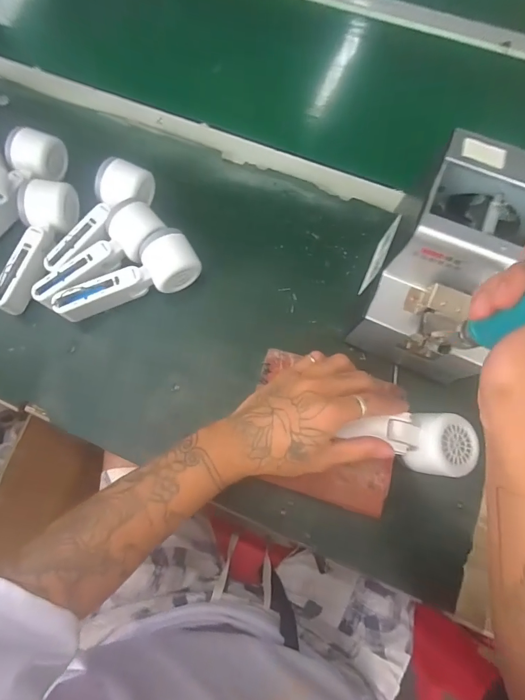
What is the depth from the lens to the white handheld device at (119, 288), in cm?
43.1
